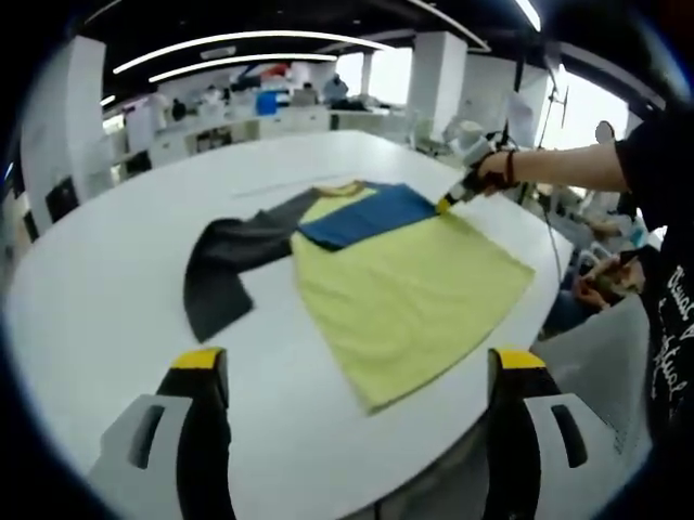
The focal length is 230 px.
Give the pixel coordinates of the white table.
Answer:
(98, 293)

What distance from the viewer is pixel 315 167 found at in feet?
2.044

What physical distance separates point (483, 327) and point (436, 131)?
14.290 feet

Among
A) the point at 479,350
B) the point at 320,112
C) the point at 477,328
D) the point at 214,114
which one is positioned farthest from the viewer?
the point at 320,112

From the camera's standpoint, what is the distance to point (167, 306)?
22.7 centimetres

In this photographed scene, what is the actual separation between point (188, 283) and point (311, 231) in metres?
0.208

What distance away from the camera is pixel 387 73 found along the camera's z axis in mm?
4457

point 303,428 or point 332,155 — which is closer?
point 303,428

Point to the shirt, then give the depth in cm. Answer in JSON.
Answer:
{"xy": [401, 287], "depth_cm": 29.5}

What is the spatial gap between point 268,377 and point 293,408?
0.040 meters

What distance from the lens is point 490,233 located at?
0.427 meters

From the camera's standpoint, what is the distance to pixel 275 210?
1.365 ft

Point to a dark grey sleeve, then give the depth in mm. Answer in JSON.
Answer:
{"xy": [222, 271], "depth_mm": 284}

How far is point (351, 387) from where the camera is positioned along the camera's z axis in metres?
0.191

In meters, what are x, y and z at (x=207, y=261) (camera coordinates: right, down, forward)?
(-0.214, 0.011, 0.284)

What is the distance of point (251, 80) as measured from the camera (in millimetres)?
4136

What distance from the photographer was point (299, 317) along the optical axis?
0.812 ft

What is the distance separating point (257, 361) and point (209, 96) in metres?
6.431

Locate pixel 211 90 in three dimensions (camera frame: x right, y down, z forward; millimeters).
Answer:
(-3561, -4055, 3776)

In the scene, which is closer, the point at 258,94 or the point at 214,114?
the point at 214,114
